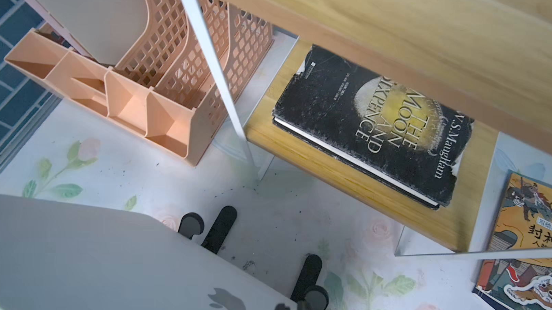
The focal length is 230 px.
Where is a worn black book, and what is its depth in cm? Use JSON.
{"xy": [372, 124], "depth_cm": 26.8}
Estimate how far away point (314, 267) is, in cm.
39.5
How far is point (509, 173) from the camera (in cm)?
46.8
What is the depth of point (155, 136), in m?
0.414
